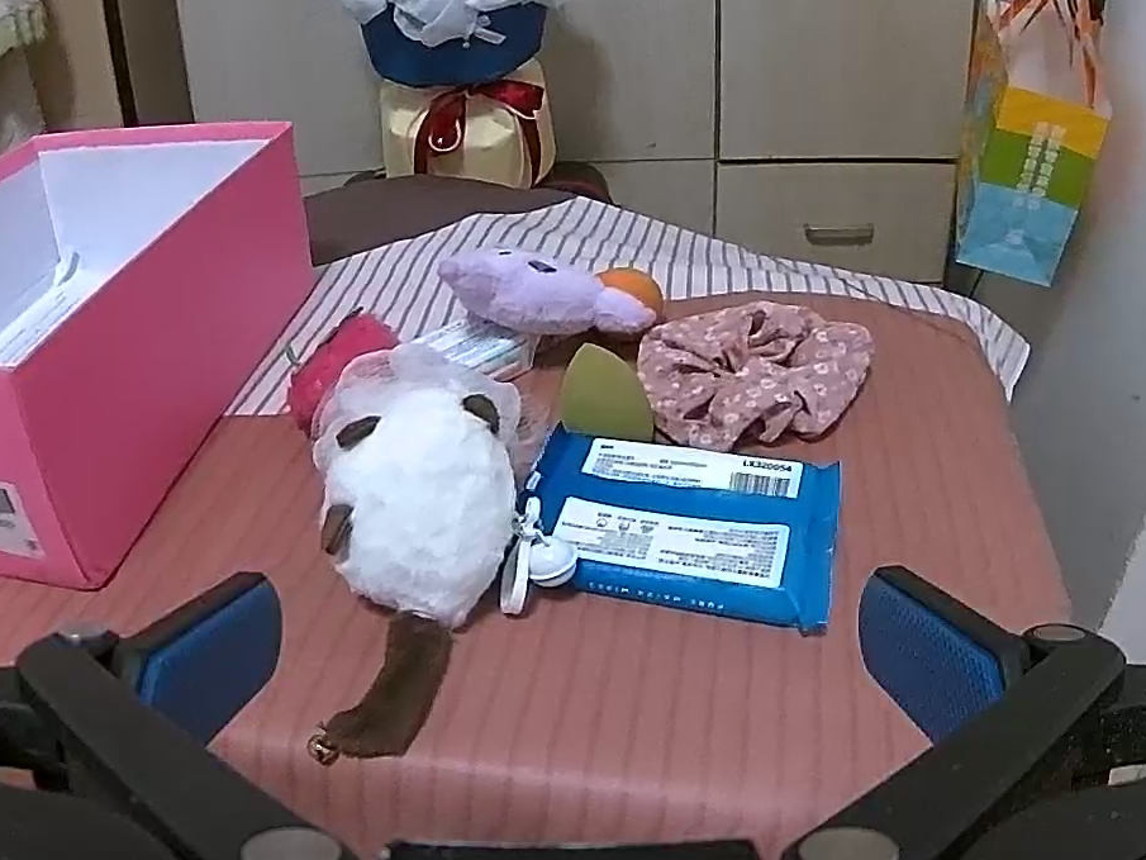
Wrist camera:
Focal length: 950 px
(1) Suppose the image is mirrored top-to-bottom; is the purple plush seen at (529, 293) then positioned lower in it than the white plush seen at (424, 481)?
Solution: Yes.
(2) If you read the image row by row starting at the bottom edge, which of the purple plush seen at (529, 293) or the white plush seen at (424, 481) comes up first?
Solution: The white plush.
